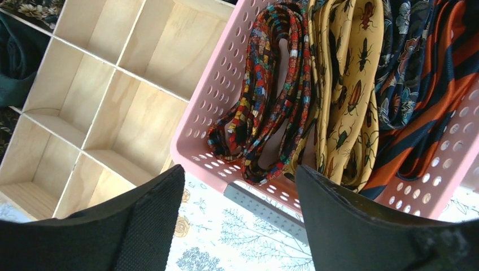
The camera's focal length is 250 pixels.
Q1. Is the wooden tray near (132,46) left or right of the gripper, and by how much? Reply in plain English.
A1. Estimate: 5.0 inches to the left.

Q2. The pink basket near (419,197), left of the hand or right of it? Reply in plain English.
A2. Right for the pink basket near (419,197).

Q3. What is the depth gap between the gripper fingertips and the wooden tray near (132,46), along the approach direction only? Reply in plain English.
A3. 7.2 inches along the approach axis.

